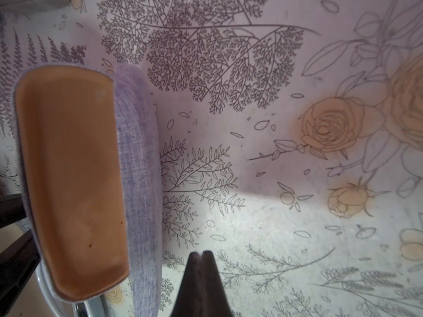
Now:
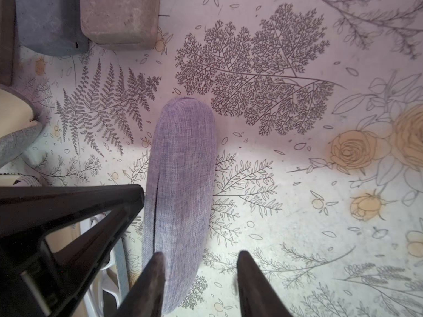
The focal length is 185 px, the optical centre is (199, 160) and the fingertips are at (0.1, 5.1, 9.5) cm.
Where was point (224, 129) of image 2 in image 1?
[168, 108]
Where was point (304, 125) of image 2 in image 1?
[265, 96]
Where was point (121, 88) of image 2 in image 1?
[45, 65]
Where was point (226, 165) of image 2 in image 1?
[176, 155]
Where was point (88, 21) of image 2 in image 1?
out of view
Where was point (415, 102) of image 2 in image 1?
out of view
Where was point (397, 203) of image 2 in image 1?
[390, 194]
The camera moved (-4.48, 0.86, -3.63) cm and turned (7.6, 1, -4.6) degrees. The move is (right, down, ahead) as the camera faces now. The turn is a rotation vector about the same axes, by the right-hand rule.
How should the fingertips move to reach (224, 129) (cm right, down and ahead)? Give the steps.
In image 1: (168, 108)
Lens distortion: small
With the camera's turn undone = (168, 108) rotated by (-7.6, -1, 4.6) degrees = (169, 131)
Shift in x = 169 - 224 = -55 px
Pixels from centre = 169 - 199 = -30 px
Depth = (focal length * move right - pixels from centre * move ahead) / shift = (185 * (-4.48) - (-30) * (-3.63)) / (-55) = (-828.8 - 108.9) / (-55) = -937.7 / (-55) = 17.0 cm
Right of the camera ~ 2.3 cm
Down from the camera ~ -2.7 cm
From the fingertips = (right, down, depth) - fingertips = (2.3, -2.7, 17.0) - (0.1, 5.1, 9.5) = (2.2, -7.8, 7.5) cm
If I closed now, would that point be between the fingertips? no
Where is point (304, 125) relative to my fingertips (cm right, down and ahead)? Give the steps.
In image 1: (265, 96)
Lens distortion: small
With the camera's turn undone = (265, 96) rotated by (-7.6, -1, 4.6) degrees = (263, 128)
Shift in x = 263 - 304 = -41 px
Pixels from centre = 263 - 199 = 64 px
Depth = (focal length * move right - pixels from centre * move ahead) / shift = (185 * (-4.48) - 64 * (-3.63)) / (-41) = (-828.8 - (-232.32)) / (-41) = -596.48 / (-41) = 14.5 cm
Right of the camera ~ 8.2 cm
Down from the camera ~ -2.6 cm
From the fingertips = (right, down, depth) - fingertips = (8.2, -2.6, 14.5) - (0.1, 5.1, 9.5) = (8.1, -7.7, 5.0) cm
If I closed now, would that point be between the fingertips? no
